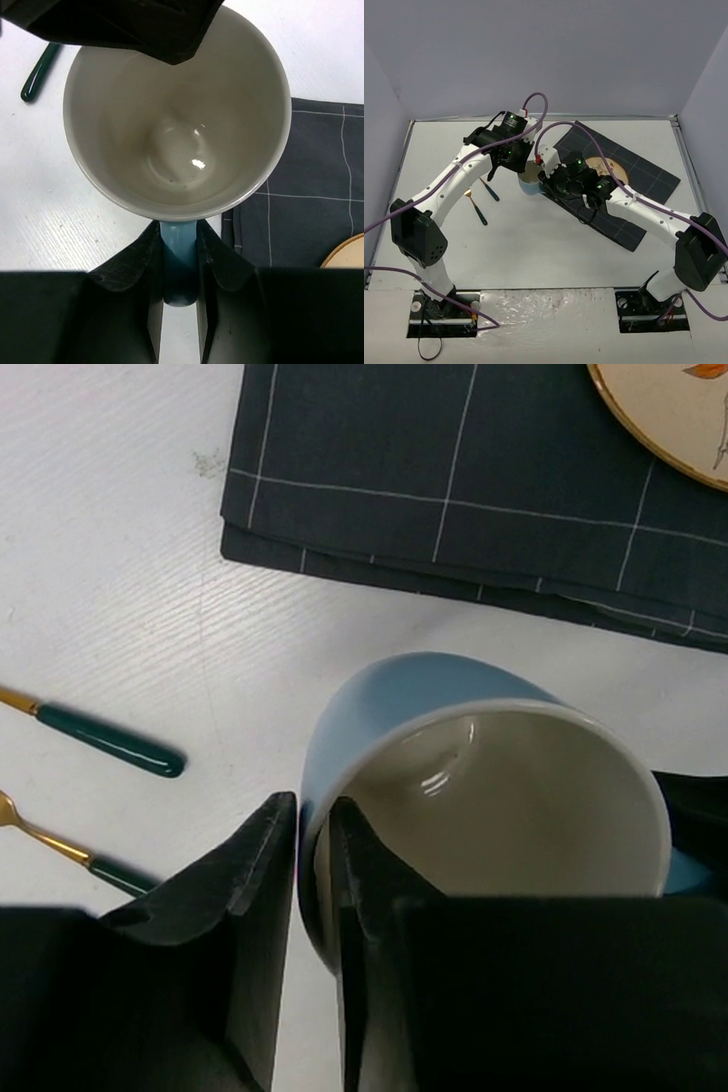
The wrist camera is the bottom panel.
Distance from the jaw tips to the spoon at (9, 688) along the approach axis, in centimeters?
14.5 centimeters
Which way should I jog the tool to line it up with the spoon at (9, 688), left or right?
left
